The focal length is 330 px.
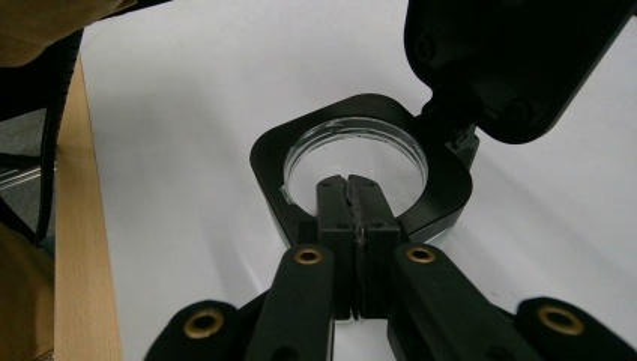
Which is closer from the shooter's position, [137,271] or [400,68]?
[137,271]

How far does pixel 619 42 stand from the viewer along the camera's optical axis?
29.6 cm

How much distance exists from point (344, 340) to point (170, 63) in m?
0.314

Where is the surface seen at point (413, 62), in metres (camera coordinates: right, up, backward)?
(0.044, 0.054, -0.150)

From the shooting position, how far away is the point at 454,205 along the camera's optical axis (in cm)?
11.4

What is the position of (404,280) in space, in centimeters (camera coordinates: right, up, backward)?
(1.7, -1.9, -6.3)

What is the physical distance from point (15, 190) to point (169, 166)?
4.224 ft

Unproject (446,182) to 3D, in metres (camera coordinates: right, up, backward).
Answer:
(0.048, -0.001, -0.120)

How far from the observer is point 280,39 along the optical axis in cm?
34.9

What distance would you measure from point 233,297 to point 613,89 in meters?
0.325

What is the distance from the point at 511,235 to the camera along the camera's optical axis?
19.3 centimetres

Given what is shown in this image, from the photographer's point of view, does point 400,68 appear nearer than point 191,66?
Yes

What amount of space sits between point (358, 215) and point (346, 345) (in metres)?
0.112

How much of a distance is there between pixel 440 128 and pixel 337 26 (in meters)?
0.264

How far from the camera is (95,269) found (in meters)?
0.214

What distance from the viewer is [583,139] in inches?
9.13

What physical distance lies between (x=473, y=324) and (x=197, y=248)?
0.610 ft

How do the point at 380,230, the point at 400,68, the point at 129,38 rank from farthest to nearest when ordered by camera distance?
the point at 129,38, the point at 400,68, the point at 380,230

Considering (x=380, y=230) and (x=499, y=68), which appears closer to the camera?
(x=380, y=230)

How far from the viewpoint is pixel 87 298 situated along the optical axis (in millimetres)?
205

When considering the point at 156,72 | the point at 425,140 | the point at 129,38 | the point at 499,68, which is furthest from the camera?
the point at 129,38

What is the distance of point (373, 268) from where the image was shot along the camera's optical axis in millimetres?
75

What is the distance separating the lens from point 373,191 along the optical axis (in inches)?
3.72
